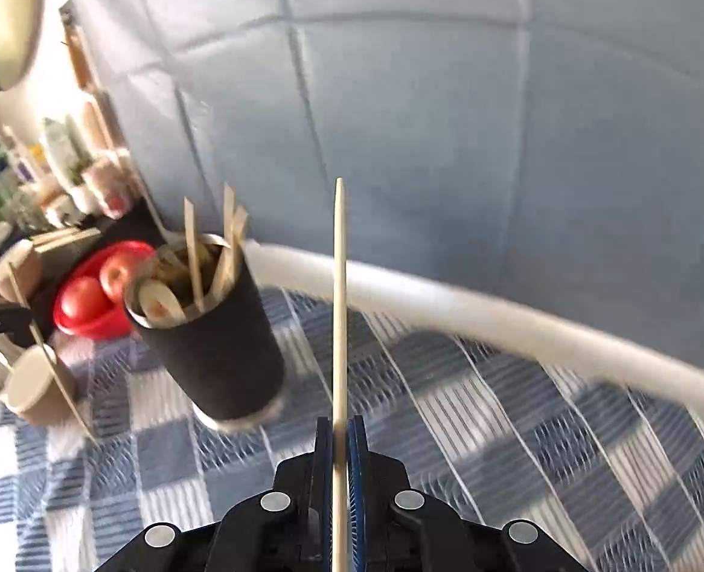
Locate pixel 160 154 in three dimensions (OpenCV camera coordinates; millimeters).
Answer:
(-289, -213, 498)

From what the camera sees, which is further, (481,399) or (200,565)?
(481,399)

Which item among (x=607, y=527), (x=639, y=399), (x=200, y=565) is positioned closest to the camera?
(x=200, y=565)

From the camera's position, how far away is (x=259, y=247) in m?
0.55

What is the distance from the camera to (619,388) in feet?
1.06

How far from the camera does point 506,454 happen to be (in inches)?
11.72

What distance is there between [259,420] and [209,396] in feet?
0.21

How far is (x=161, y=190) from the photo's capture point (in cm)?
55.8

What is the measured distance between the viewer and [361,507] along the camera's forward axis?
7.5cm

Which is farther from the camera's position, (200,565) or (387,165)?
(387,165)

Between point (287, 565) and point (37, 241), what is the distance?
0.85 m

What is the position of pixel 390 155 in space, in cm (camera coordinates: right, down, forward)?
(3.9, -13.0, 35.4)

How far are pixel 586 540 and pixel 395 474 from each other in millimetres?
296

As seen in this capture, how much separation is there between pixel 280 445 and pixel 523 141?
0.35 m

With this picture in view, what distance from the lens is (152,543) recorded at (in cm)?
5.3

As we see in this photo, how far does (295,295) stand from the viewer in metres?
0.47

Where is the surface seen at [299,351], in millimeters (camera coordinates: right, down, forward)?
(-58, 72, 404)

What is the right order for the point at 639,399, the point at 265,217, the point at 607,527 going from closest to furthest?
the point at 607,527 → the point at 639,399 → the point at 265,217

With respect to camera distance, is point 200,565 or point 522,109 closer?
point 200,565

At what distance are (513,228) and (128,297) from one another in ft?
1.17

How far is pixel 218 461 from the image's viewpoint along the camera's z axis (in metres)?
0.32

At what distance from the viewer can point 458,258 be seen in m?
0.41

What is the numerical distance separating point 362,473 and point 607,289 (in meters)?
0.37
